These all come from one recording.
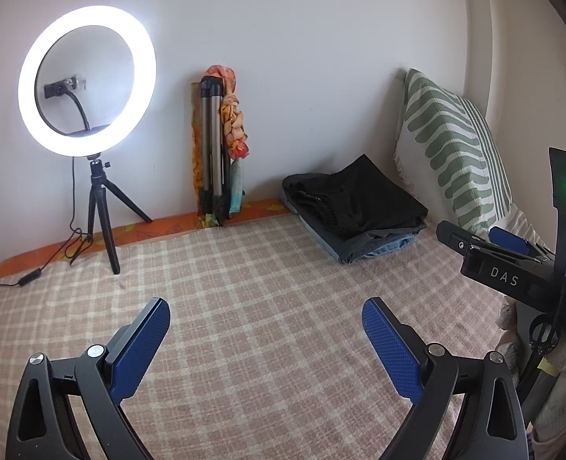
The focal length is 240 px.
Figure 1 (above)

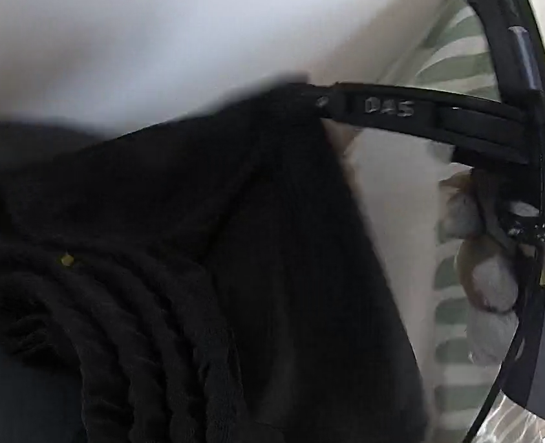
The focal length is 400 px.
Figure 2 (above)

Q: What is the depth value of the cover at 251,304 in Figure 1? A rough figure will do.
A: About 35 cm
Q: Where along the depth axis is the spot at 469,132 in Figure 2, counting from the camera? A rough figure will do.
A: About 14 cm
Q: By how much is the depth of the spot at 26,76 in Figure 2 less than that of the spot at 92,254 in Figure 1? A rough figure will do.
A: 16 cm
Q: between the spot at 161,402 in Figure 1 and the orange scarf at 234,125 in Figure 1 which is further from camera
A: The orange scarf at 234,125 in Figure 1
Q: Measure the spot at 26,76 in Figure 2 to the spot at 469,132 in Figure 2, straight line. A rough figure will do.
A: About 26 cm
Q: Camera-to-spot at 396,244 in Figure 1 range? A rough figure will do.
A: About 48 cm
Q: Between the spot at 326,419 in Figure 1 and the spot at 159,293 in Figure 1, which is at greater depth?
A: The spot at 159,293 in Figure 1
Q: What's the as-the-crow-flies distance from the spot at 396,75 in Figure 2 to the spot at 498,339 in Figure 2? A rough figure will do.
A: About 35 cm
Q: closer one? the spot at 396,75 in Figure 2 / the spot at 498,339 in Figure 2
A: The spot at 498,339 in Figure 2
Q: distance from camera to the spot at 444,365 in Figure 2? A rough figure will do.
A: About 40 cm
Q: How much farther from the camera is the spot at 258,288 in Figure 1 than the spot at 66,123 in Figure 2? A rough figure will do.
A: 10 cm
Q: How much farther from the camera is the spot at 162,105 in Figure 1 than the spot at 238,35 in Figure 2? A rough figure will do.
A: 7 cm
